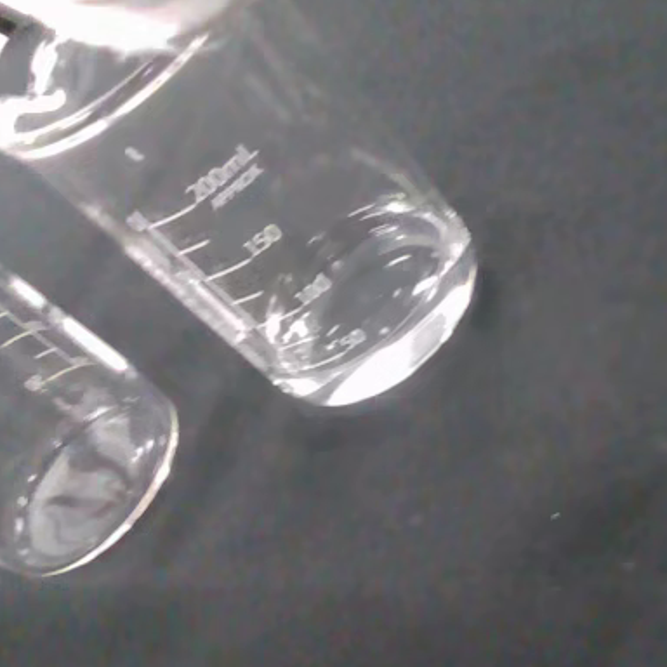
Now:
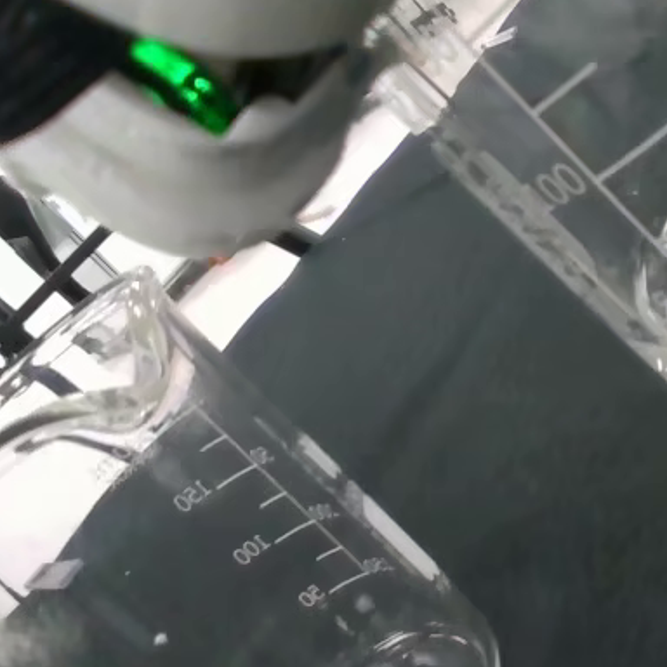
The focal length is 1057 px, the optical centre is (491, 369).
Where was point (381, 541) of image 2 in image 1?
[81, 347]
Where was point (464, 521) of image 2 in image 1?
[159, 318]
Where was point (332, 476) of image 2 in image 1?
[39, 306]
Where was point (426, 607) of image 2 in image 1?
[121, 389]
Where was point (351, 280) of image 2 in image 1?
hidden
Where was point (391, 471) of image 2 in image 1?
[102, 273]
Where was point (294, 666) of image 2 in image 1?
[26, 431]
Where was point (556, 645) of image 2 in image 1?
[218, 407]
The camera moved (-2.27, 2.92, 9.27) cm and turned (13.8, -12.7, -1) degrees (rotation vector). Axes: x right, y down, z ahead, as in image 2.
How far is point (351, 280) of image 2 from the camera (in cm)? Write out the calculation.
Match in image 1: hidden, so can't triangulate
Depth by eye ≈ 50.7 cm
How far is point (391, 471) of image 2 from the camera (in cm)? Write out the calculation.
Match in image 1: (102, 273)
Lens distortion: small
With the camera's turn undone = (102, 273) rotated by (-13.8, 12.7, 1) degrees = (351, 524)
Disparity in y = 524 − 471 = 53 px
Pixels from centre = 524 − 369 = 155 px
Depth = (focal length × move down − pixels from centre × move ahead) ÷ disparity = (1057 × 2.92 − 155 × 9.27) ÷ 53 = (3086.44 − 1436.85) ÷ 53 = 1649.59 ÷ 53 = 31.1 cm
